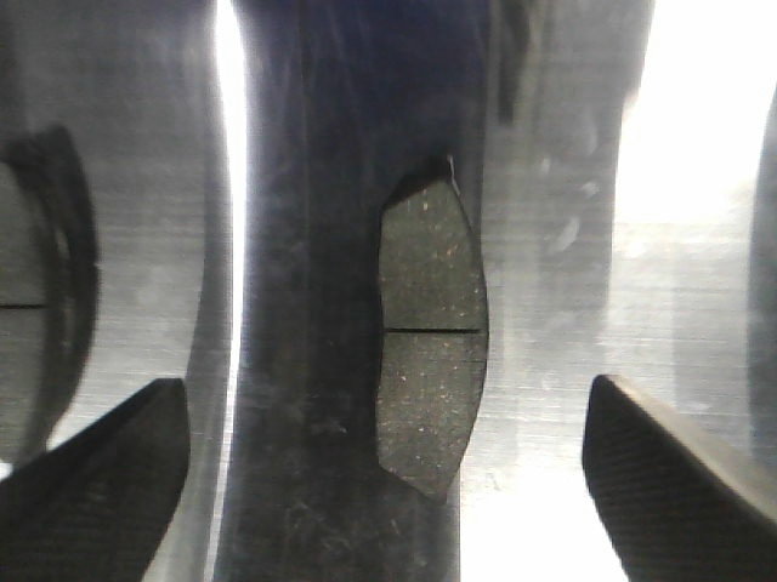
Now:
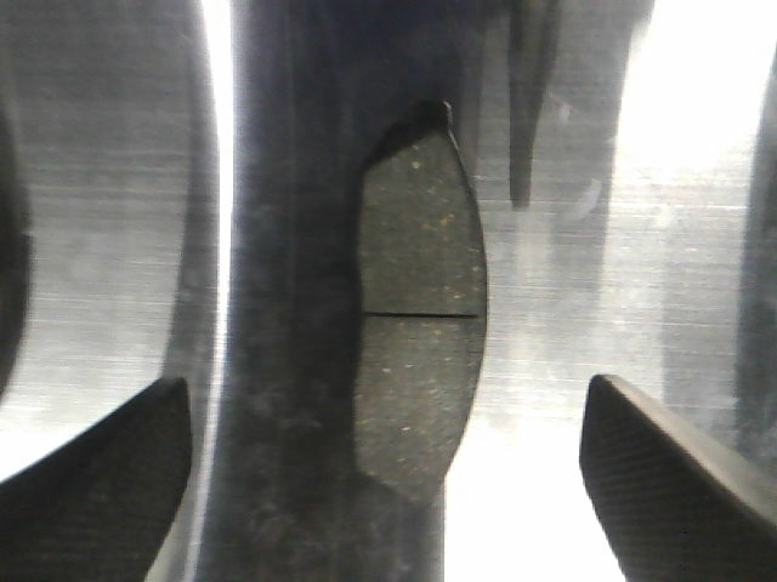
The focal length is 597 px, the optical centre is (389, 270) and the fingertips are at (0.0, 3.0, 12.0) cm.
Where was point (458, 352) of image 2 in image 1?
[464, 361]
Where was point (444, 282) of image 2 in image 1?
[451, 302]
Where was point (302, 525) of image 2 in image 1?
[331, 523]
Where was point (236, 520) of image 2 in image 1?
[271, 519]
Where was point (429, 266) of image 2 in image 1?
[438, 289]
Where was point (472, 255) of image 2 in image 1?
[473, 279]
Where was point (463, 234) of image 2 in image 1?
[465, 262]
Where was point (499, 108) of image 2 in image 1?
[492, 161]
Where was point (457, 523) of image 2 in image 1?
[470, 522]
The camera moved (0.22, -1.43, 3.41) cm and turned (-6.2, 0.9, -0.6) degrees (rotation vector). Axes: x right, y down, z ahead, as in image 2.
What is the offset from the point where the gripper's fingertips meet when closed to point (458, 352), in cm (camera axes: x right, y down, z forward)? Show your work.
Same point in image 1: (464, 361)
Lens distortion: small
Without the rotation = (464, 361) rotated by (6.2, -0.9, 0.6) degrees = (453, 296)
Shift in y = 296 - 352 = -56 px
Pixels from centre = 296 - 270 = 26 px
Depth = (focal length * move down - pixels from centre * move ahead) / shift = (597 * (-1.43) - 26 * 3.41) / (-56) = (-853.71 - 88.66) / (-56) = -942.37 / (-56) = 16.8 cm
Right of the camera = (x - centre x) * depth / focal length = (458 - 389) * 16.8 / 597 = 1.9 cm
Down from the camera = (y - centre y) * depth / focal length = (352 - 270) * 16.8 / 597 = 2.3 cm
Offset = (right, down, depth) - fingertips = (1.9, 2.3, 16.8) - (0.0, 3.0, 12.0) = (1.9, -0.7, 4.8) cm
Would the fingertips close on that exact spot? no
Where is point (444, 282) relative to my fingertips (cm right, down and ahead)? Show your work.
Same point in image 1: (451, 302)
Lens distortion: small
Without the rotation = (451, 302) rotated by (6.2, -0.9, 0.6) degrees = (442, 238)
Shift in y = 238 - 282 = -44 px
Pixels from centre = 238 - 270 = -32 px
Depth = (focal length * move down - pixels from centre * move ahead) / shift = (597 * (-1.43) - (-32) * 3.41) / (-44) = (-853.71 - (-109.12)) / (-44) = -744.59 / (-44) = 16.9 cm
Right of the camera = (x - centre x) * depth / focal length = (444 - 389) * 16.9 / 597 = 1.6 cm
Down from the camera = (y - centre y) * depth / focal length = (282 - 270) * 16.9 / 597 = 0.3 cm
Offset = (right, down, depth) - fingertips = (1.6, 0.3, 16.9) - (0.0, 3.0, 12.0) = (1.6, -2.7, 4.9) cm
Would the fingertips close on that exact spot? no
